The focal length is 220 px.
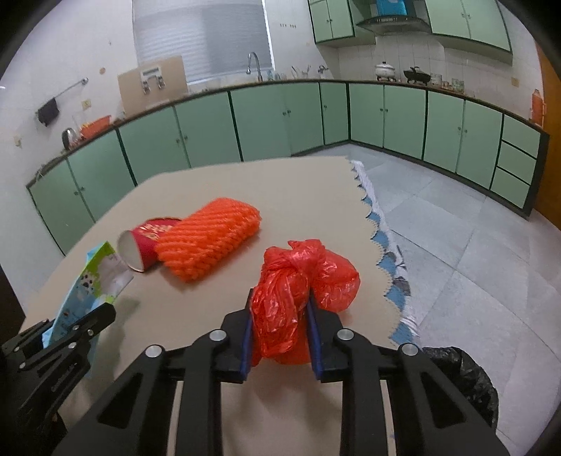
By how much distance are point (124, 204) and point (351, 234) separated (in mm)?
487

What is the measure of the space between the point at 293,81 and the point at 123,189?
164.9cm

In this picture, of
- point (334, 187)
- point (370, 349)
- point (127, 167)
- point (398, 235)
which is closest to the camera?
point (370, 349)

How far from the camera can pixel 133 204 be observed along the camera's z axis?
1.291 ft

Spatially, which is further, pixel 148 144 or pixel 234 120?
pixel 234 120

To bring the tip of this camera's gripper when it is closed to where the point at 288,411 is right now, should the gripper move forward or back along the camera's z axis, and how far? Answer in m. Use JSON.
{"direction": "back", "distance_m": 0.027}

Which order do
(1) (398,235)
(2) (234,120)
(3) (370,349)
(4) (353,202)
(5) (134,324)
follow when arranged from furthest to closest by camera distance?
(2) (234,120), (1) (398,235), (4) (353,202), (5) (134,324), (3) (370,349)

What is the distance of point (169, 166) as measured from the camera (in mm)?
1364

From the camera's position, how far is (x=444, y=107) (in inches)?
44.87

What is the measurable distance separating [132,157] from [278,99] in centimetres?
125.3

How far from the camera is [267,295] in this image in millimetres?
96

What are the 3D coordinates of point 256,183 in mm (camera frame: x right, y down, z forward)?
(-40, -93, 354)

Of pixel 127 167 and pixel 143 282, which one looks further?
pixel 127 167

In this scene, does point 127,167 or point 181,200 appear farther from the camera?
point 127,167

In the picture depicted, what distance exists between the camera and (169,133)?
124.4cm

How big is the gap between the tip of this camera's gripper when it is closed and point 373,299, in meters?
0.079

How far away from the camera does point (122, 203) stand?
421mm

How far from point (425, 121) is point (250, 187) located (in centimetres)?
193.0

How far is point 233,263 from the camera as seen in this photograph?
210mm

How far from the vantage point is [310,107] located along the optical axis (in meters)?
1.762

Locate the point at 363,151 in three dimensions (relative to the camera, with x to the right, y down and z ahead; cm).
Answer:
(87.2, -92.1, 200.7)

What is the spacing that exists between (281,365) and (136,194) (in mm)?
521

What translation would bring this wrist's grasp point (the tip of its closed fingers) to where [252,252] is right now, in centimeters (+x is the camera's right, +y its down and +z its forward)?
(-2.9, -2.3, 9.0)

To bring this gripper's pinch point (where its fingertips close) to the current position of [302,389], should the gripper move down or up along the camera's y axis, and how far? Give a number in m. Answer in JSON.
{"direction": "down", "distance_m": 0.059}

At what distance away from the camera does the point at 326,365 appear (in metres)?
0.064

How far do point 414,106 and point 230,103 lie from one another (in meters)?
1.588

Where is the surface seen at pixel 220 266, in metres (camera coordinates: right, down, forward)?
(-0.060, 0.027, 0.209)
